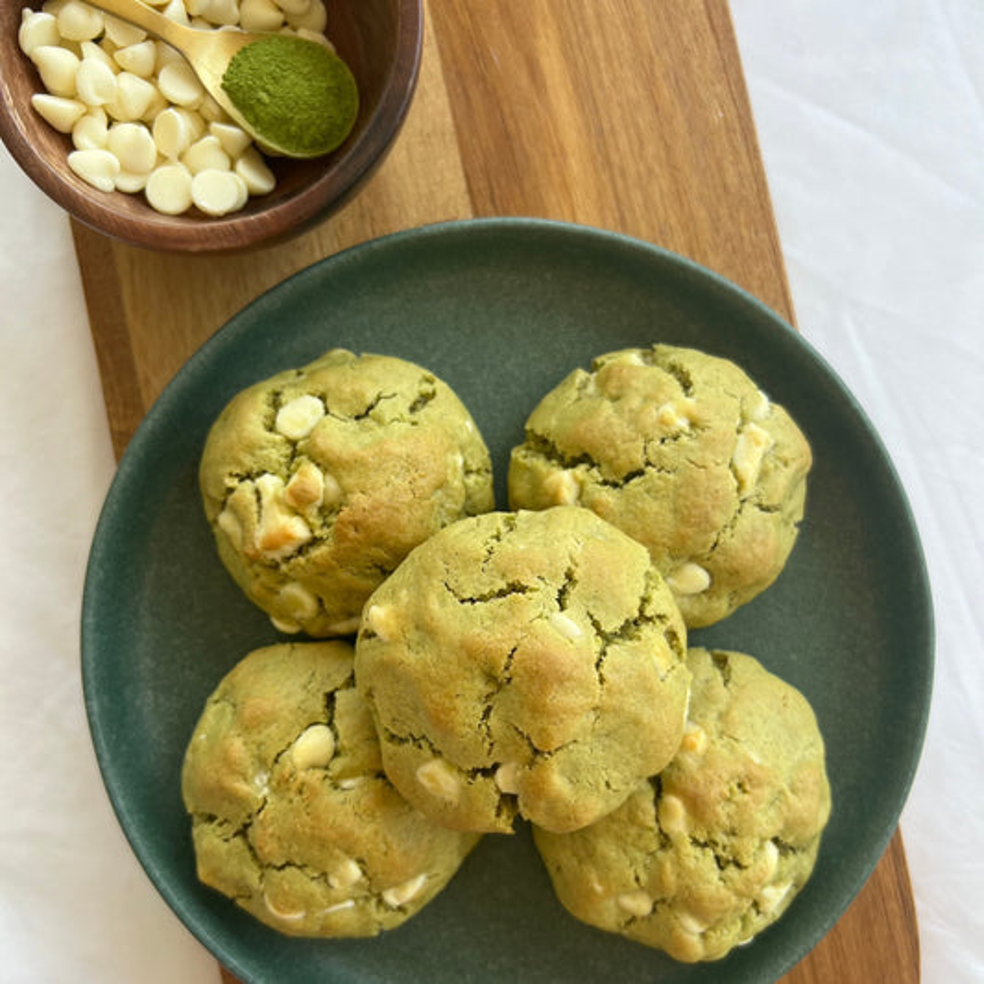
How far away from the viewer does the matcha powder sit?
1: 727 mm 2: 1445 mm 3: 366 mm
3
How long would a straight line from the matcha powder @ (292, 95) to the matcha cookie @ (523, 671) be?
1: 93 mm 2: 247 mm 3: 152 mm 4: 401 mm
3
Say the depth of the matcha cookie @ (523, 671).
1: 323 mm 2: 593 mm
1
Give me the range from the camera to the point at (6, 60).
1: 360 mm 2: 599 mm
1
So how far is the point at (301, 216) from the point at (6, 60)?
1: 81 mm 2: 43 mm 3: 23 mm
1
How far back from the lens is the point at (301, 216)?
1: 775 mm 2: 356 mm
2
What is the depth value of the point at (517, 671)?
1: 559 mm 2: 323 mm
2
